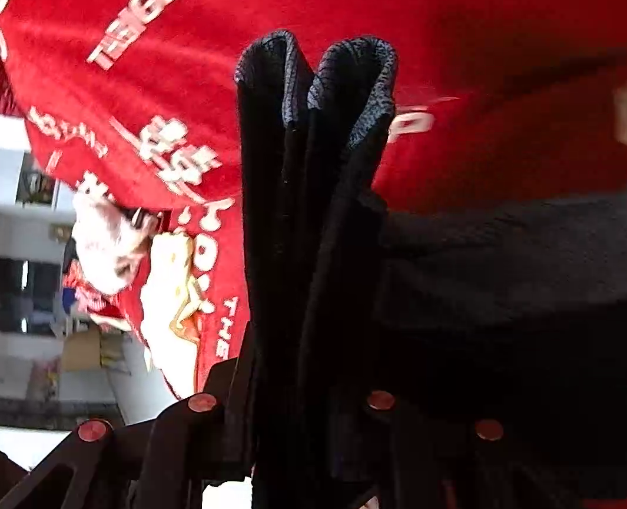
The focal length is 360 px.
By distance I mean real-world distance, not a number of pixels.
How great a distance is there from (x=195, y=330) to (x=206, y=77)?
17.45 inches

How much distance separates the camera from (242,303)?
0.52 metres

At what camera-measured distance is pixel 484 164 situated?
0.24 metres

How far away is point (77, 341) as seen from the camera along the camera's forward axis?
3.30 meters

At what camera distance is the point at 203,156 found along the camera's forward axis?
20.19 inches

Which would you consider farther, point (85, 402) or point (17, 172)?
point (85, 402)

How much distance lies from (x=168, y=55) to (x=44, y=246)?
4510mm

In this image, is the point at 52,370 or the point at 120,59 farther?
the point at 52,370

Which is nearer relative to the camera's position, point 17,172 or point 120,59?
point 120,59

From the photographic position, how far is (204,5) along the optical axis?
0.803 feet

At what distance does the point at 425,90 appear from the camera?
0.26m

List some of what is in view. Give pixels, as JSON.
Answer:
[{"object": "pants", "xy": [314, 170]}]

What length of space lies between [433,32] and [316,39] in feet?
0.30

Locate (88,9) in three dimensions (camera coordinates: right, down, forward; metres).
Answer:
(-0.244, -0.269, 0.275)

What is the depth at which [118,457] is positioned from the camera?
0.06 metres

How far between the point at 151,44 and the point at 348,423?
1.317 feet

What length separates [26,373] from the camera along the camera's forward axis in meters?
3.45

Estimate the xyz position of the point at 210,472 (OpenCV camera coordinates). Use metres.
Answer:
(-0.020, 0.045, 0.062)
